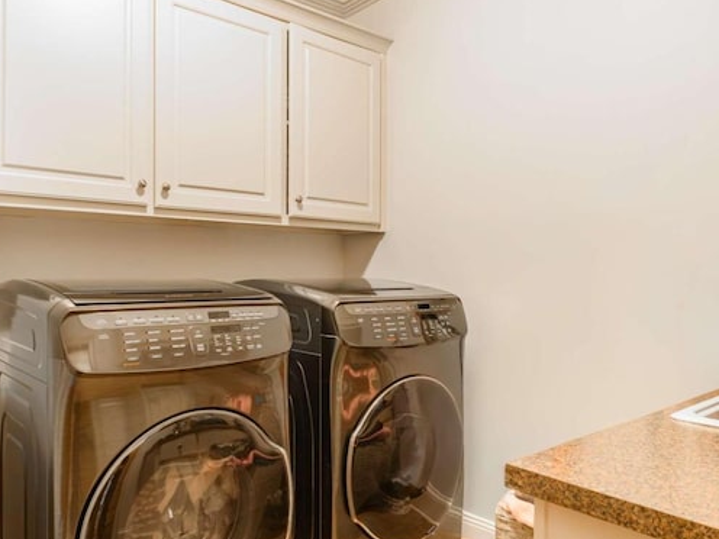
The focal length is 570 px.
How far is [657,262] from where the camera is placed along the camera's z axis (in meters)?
1.88

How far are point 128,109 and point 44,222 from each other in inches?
21.2

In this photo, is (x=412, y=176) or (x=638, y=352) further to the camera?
(x=412, y=176)

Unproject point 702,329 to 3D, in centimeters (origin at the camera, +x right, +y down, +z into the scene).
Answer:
(103, 18, 178)

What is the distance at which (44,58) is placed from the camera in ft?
5.51

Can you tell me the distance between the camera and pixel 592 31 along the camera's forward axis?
202cm

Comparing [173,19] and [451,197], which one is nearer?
[173,19]

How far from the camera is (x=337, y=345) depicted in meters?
1.72

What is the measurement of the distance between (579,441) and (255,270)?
71.0 inches

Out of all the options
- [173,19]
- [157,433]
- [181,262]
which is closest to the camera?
[157,433]

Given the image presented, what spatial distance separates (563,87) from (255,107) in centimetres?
113

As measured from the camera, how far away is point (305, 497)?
178 cm

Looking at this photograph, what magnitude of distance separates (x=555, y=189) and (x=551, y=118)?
0.26 meters

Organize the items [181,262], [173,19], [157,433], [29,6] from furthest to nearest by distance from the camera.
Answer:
[181,262] > [173,19] > [29,6] > [157,433]

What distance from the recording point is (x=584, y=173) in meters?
2.04

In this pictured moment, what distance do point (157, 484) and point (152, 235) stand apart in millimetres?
1210

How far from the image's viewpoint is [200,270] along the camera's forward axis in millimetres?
2413

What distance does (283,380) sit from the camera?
5.23ft

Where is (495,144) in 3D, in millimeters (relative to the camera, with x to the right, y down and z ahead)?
(531, -494, 2288)

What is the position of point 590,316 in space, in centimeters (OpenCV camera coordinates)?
(80, 16, 203)

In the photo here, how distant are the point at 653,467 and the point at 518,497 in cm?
93

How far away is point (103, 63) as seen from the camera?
180 cm

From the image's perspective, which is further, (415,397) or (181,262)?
(181,262)
